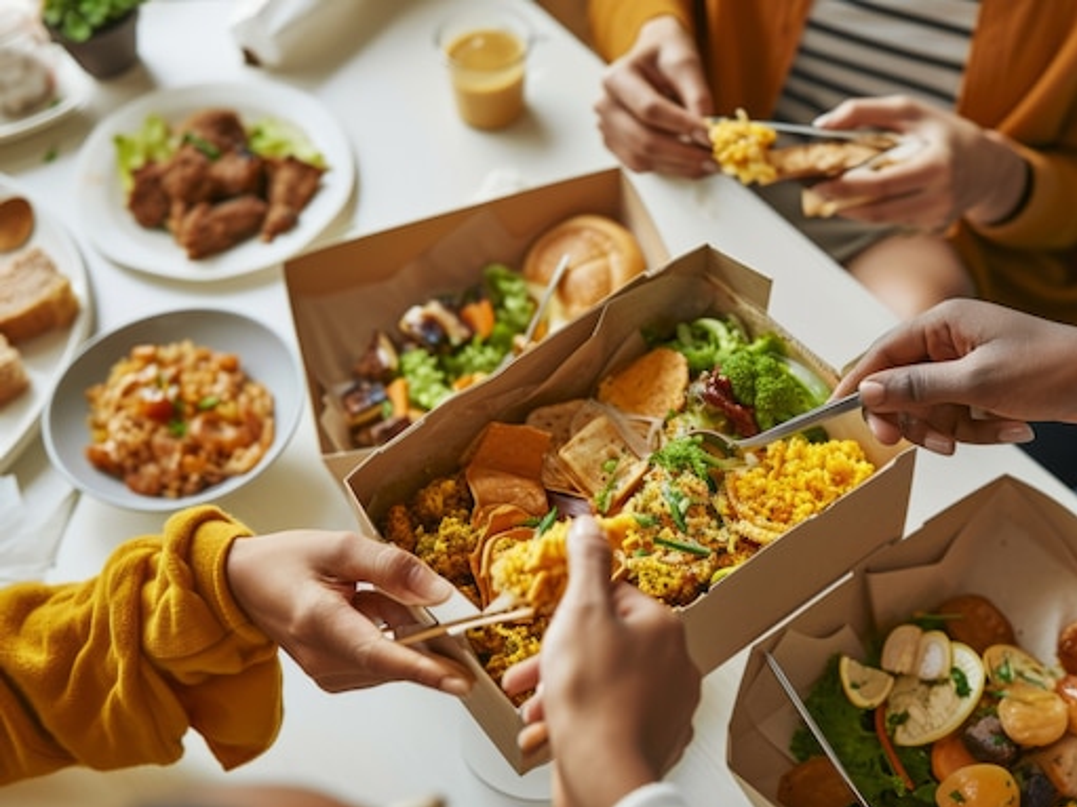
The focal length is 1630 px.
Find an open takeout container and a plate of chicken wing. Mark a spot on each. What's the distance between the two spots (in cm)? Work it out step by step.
Open takeout container: pixel (580, 378), depth ≈ 96.9 cm
Plate of chicken wing: pixel (213, 180), depth ≈ 114.9 cm
Offset across the image ≈ 30.5 cm
Depth offset = 114.9 − 96.9 = 18.0 cm
Total distance = √(offset across the image² + depth offset²) = √(30.5² + 18.0²) = 35.4 cm
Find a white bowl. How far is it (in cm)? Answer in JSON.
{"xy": [169, 329], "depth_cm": 105.5}
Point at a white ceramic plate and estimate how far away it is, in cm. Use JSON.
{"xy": [173, 110], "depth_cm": 119.6}
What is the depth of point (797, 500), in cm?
90.4
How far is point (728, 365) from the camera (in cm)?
93.2
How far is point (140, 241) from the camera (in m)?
1.127
